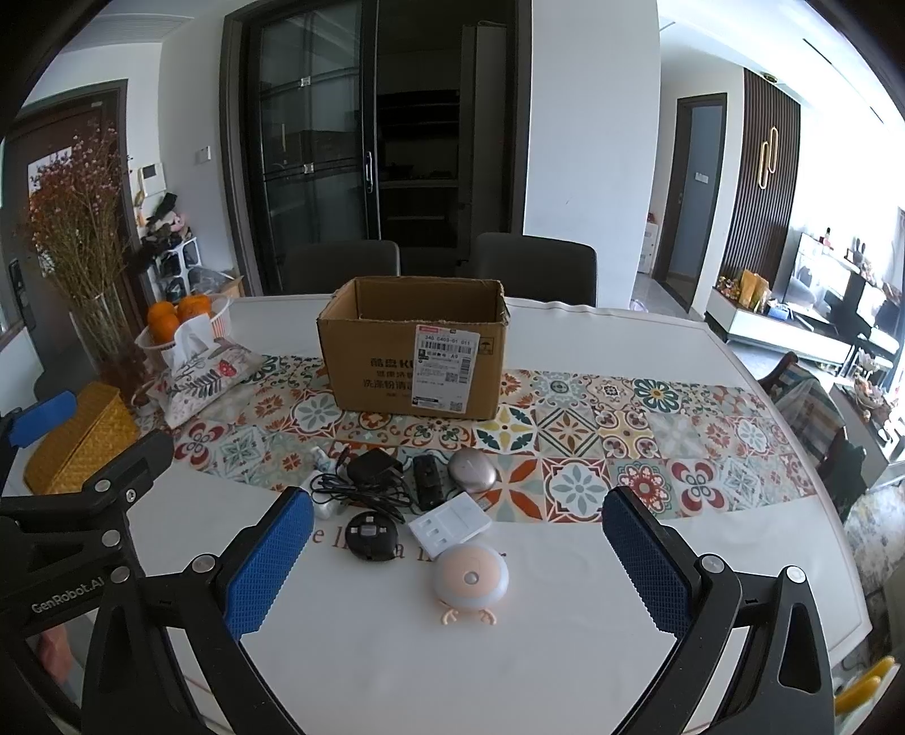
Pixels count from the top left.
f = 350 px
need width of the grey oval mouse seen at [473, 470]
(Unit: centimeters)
Just about 5.9 cm.
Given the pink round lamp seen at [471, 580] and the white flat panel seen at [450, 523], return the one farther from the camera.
The farther one is the white flat panel.
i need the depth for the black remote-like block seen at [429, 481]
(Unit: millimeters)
Depth: 377 mm.
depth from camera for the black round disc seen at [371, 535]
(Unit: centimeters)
Looks like 31.7 cm.
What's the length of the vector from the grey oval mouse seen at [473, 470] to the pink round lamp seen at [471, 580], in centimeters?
Approximately 13.3 cm.
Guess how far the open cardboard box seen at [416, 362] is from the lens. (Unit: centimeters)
43.2 cm, roughly.
